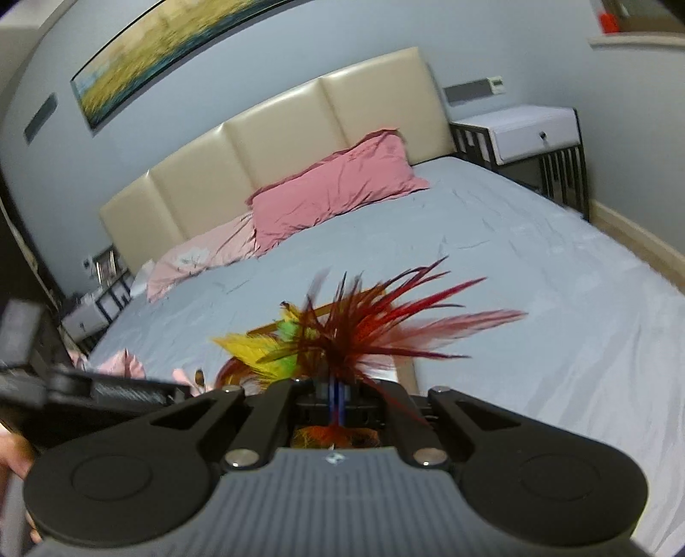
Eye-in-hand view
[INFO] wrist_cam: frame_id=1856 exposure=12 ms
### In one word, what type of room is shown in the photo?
Bedroom

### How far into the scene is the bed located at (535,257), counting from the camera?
Estimated at 52.0 centimeters.

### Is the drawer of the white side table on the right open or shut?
It is shut.

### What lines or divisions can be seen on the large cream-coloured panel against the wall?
It is divided into padded sections by vertical seams.

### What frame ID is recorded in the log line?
Frame ID 1856

